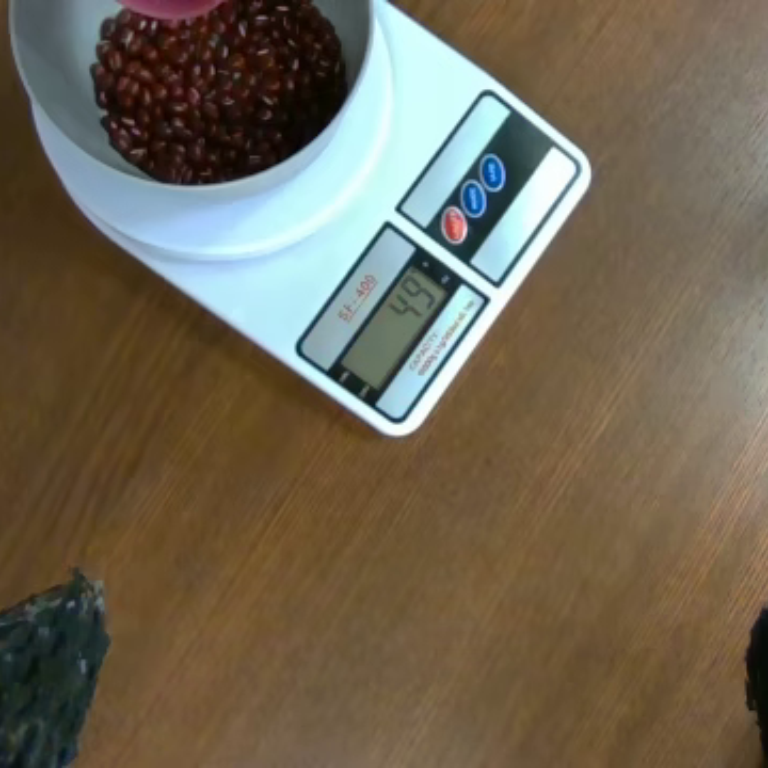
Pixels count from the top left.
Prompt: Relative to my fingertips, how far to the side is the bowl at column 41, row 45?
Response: About 0.138 m left.

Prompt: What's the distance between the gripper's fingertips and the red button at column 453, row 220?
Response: 0.231 m, roughly.

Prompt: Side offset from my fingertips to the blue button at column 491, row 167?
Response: Looks like 0.023 m right.

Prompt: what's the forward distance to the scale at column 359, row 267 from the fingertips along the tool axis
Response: 0.216 m forward.

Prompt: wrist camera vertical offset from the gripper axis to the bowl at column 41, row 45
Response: Offset is 0.073 m up.

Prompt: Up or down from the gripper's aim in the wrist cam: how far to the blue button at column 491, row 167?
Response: Jog 0.024 m up.

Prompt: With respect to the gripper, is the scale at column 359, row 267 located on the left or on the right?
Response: I'd say left.

